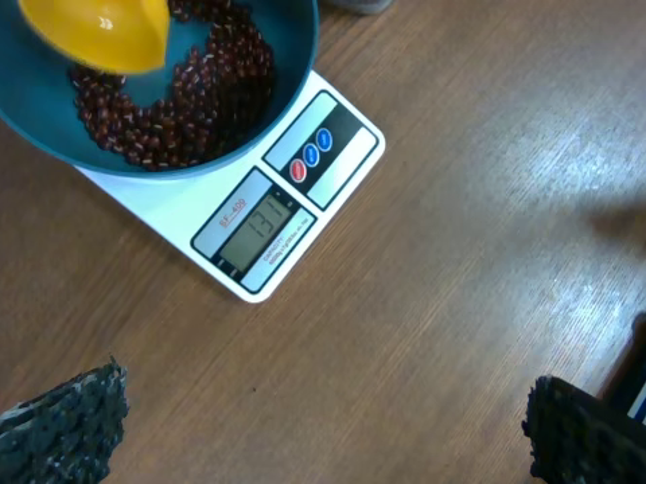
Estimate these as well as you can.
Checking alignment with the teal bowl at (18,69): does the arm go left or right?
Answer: left
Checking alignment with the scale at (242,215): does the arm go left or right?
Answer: left
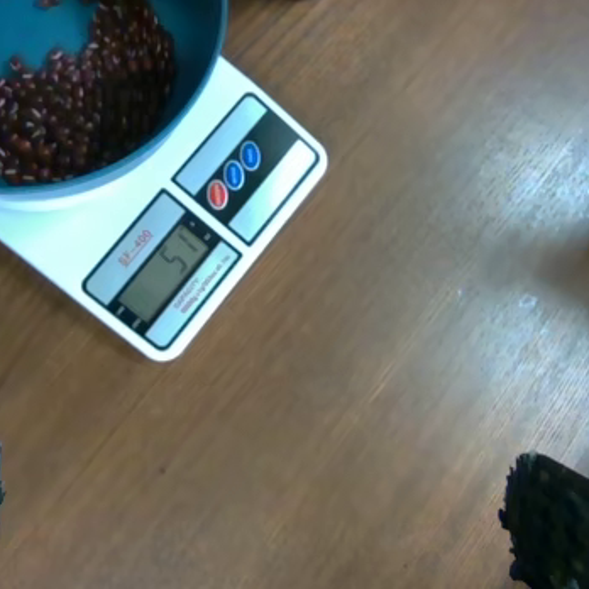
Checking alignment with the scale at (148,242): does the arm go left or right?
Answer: left
